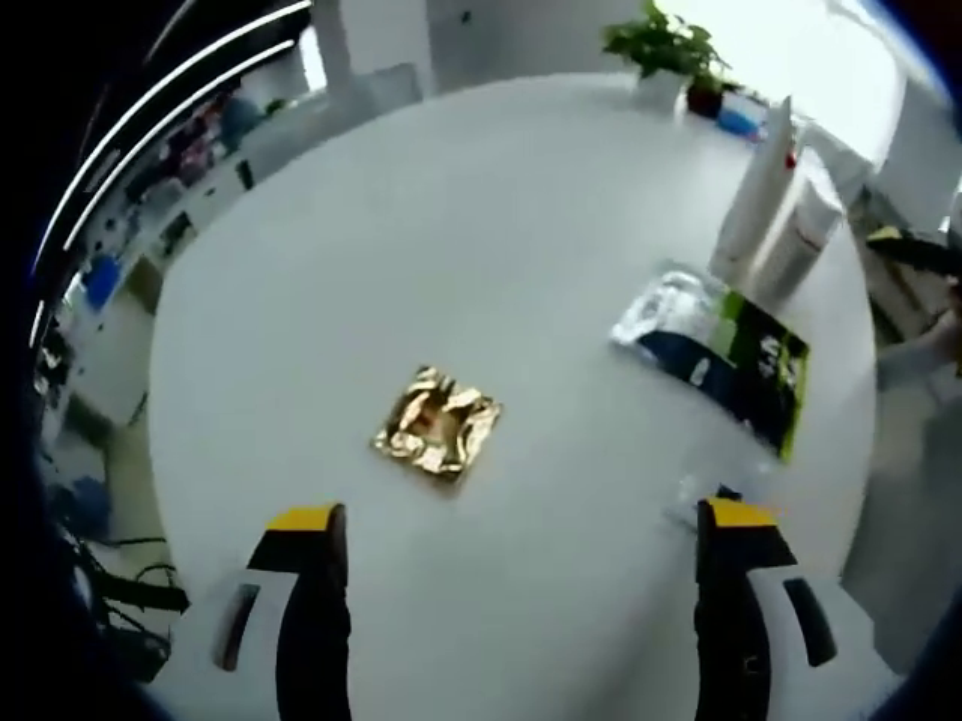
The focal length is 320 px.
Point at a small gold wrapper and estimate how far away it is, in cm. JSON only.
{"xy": [439, 424], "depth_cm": 18.5}
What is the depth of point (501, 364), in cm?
20.3
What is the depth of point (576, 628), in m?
0.123
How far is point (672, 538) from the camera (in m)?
0.142
